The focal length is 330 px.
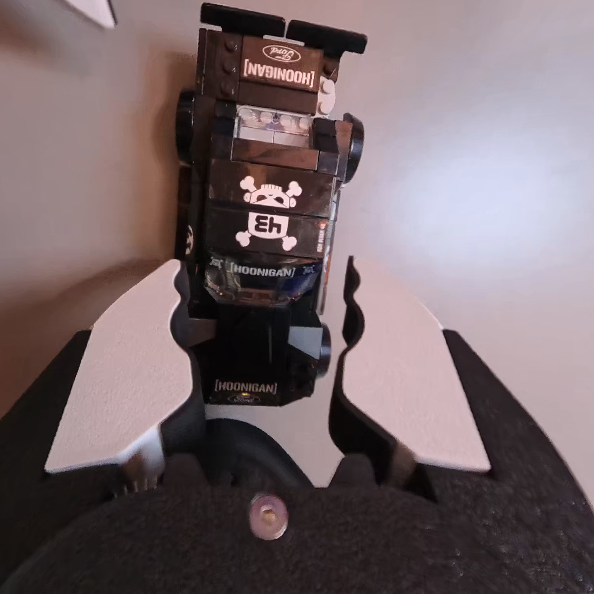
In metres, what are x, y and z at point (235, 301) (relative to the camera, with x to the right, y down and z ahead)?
(-0.027, 0.002, 0.138)

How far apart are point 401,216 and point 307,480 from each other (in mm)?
157

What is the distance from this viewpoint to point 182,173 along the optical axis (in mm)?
146

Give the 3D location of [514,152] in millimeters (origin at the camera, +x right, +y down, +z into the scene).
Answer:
(115, -78, 187)

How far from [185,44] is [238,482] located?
0.212 meters

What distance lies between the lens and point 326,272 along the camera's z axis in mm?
155

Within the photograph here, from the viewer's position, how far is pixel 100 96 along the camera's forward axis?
0.453 feet

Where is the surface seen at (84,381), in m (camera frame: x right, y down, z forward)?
(-0.049, 0.019, 0.072)

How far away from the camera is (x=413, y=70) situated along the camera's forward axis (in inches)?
6.53

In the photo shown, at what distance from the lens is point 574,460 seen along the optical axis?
0.245 metres

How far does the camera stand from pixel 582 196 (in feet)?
0.662

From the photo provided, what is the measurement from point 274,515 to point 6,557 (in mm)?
39

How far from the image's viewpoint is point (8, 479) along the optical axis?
55mm

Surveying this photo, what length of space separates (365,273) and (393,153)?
9.0cm

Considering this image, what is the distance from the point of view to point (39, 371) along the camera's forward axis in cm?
15.8

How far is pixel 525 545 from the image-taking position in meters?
0.055

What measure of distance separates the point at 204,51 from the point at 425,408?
14.1 centimetres

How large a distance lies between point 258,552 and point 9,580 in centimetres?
3.3
